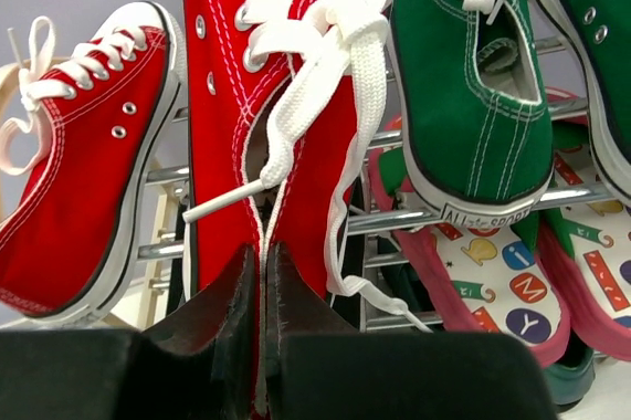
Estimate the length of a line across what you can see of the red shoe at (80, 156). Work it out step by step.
Physical size ≈ 8.8 cm
Edge pixels: (0, 131), (144, 177)
Apparent size = √((144 − 0)² + (177 − 131)²) = 151 px
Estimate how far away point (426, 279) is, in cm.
35.1
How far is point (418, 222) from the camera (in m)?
0.23
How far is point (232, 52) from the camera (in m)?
0.14
